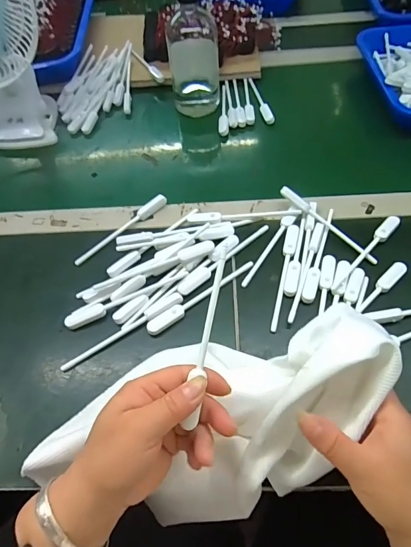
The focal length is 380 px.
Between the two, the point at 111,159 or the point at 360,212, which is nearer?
the point at 360,212

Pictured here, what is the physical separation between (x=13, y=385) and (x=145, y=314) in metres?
0.149

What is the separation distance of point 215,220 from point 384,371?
0.275 meters

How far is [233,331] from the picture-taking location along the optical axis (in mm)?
402

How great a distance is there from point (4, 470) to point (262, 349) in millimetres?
261

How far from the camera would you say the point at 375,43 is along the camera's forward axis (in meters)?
0.661

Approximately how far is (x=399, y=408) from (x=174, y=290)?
0.246m

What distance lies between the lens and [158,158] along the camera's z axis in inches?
22.85

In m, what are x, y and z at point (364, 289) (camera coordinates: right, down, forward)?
(0.174, 0.018, 0.412)

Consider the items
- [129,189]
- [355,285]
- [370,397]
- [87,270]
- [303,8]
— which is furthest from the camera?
[303,8]

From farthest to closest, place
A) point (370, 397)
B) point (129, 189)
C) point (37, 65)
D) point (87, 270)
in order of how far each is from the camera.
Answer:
1. point (37, 65)
2. point (129, 189)
3. point (87, 270)
4. point (370, 397)

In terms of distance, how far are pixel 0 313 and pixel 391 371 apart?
1.316 ft

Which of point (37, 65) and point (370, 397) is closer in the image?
point (370, 397)

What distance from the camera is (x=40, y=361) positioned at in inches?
15.46

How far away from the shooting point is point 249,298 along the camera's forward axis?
0.424 meters

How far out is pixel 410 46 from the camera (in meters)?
0.664

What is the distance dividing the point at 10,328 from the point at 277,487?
1.041ft

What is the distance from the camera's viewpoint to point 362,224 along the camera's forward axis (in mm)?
465

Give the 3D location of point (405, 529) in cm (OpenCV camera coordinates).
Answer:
(12.9, 16.6, 24.4)

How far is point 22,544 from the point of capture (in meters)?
0.250

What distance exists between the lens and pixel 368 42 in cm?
66.1

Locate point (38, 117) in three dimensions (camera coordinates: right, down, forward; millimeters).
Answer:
(-272, -255, 616)
